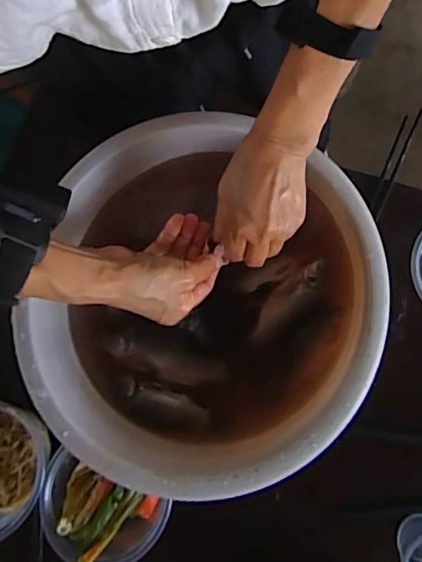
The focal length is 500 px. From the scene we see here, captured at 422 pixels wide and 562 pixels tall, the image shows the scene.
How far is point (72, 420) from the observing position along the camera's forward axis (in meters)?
0.461

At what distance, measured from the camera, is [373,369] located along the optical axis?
16.92 inches

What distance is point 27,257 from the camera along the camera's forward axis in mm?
343

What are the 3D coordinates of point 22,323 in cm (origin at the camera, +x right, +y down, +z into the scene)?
(-15.5, 2.6, 46.8)

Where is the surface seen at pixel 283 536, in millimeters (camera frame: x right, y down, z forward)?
(85, 258, 609)

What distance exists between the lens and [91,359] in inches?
20.83

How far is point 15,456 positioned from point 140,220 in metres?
0.250

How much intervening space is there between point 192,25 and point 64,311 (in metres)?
0.325

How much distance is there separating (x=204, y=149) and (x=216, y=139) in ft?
0.091

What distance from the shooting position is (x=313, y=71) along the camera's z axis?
0.316 metres

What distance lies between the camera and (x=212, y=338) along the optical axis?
0.506 meters

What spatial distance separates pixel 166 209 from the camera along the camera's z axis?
54.5cm

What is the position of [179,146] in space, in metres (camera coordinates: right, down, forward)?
(-0.030, -0.137, 0.480)

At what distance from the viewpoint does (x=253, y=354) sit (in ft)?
1.630

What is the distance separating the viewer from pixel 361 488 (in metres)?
0.582
